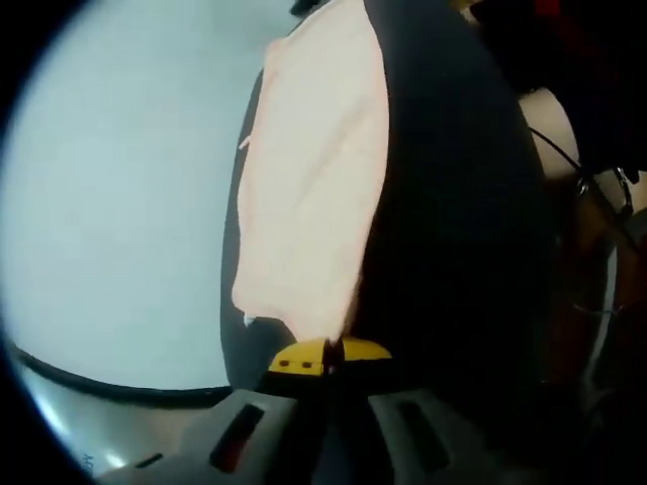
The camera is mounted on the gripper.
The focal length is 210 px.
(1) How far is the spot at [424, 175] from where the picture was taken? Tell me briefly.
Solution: The spot at [424, 175] sits 124 mm from the camera.
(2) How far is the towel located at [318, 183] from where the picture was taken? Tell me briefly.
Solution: The towel located at [318, 183] sits 191 mm from the camera.
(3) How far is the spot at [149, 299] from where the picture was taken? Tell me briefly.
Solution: The spot at [149, 299] sits 453 mm from the camera.
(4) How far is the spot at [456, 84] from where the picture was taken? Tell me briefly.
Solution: The spot at [456, 84] sits 98 mm from the camera.
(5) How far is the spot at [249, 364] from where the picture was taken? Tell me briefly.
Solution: The spot at [249, 364] sits 362 mm from the camera.
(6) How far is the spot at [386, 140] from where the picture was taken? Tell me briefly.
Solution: The spot at [386, 140] sits 142 mm from the camera.
